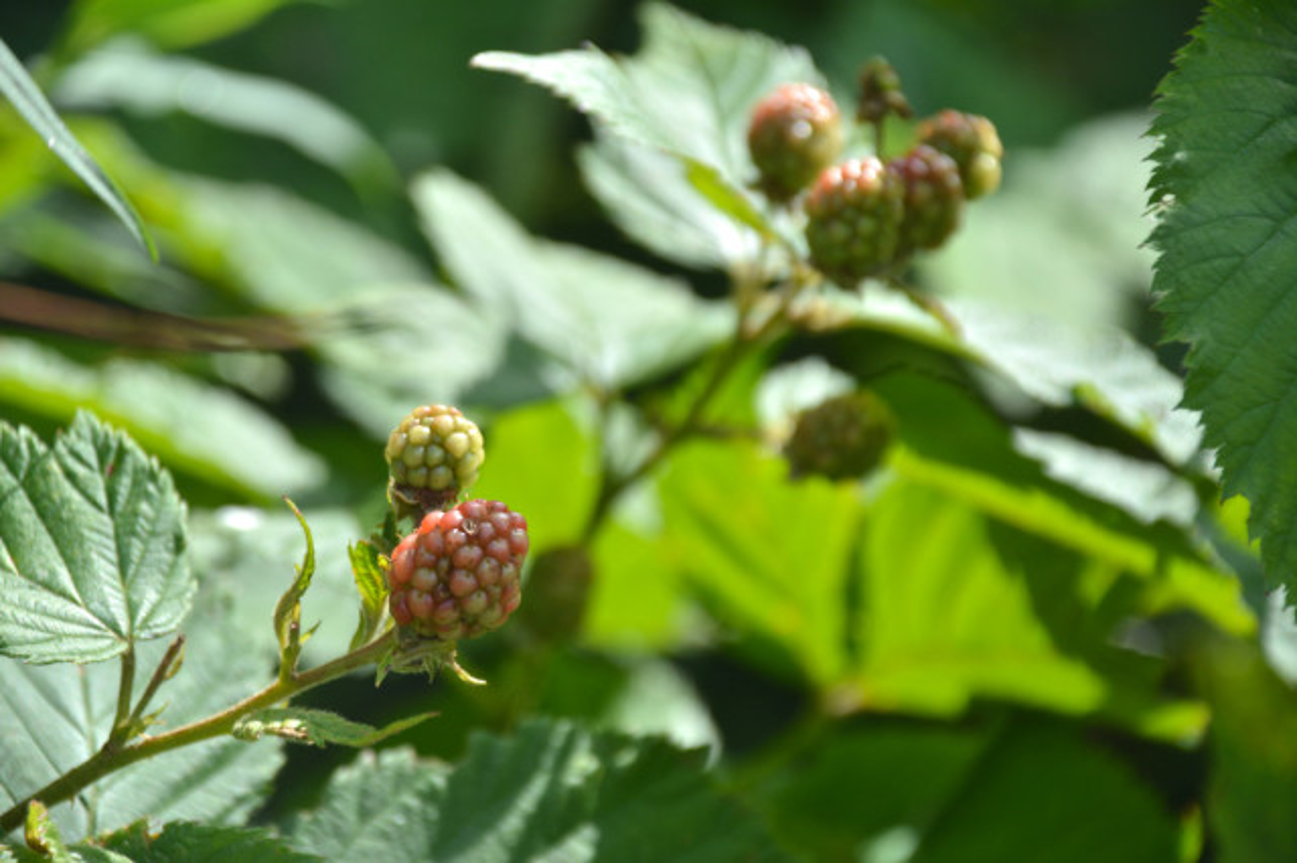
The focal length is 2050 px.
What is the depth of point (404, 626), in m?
0.198
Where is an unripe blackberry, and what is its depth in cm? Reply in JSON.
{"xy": [459, 572], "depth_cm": 19.5}
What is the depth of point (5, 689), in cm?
22.5
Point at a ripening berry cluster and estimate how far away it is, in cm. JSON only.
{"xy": [870, 185], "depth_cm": 24.2}
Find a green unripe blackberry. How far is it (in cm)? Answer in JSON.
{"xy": [854, 219], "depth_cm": 24.4}
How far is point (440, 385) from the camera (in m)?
0.309
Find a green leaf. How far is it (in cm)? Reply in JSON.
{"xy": [1040, 363], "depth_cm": 27.3}
